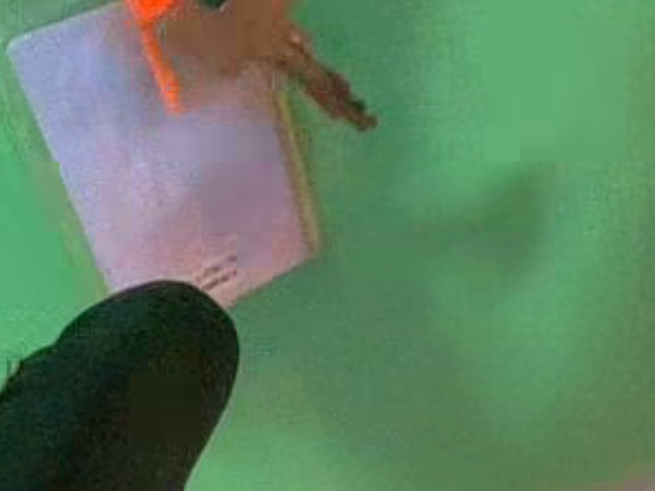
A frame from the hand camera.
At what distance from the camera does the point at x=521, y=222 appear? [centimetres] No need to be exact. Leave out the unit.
25

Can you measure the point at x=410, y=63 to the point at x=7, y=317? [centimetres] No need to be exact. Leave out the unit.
12

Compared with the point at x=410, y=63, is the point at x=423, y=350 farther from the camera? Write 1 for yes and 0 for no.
1

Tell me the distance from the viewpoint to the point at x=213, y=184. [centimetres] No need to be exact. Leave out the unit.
20

